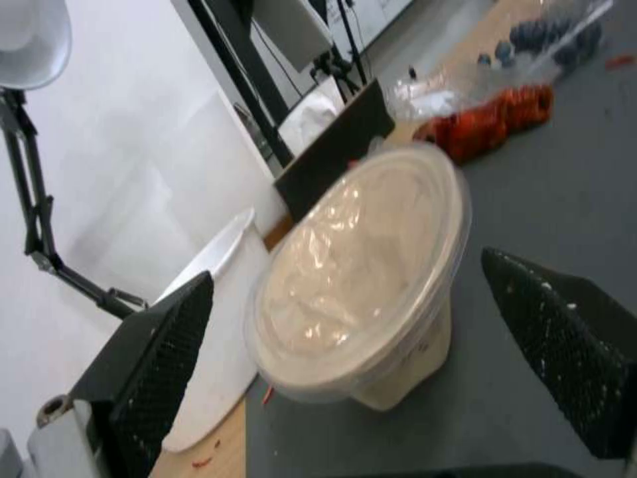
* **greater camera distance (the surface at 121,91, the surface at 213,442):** The surface at 121,91
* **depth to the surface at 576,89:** 275 millimetres
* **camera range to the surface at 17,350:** 574 millimetres
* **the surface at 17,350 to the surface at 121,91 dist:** 397 millimetres
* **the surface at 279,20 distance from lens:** 1234 millimetres
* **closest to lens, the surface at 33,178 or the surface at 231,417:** The surface at 231,417
